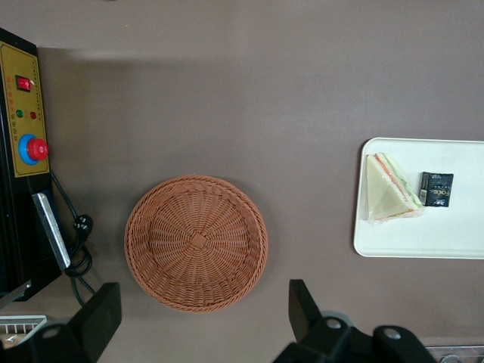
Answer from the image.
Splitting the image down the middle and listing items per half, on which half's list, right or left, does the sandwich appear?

right

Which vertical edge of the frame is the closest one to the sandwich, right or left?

right

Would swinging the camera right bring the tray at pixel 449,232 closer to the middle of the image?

yes

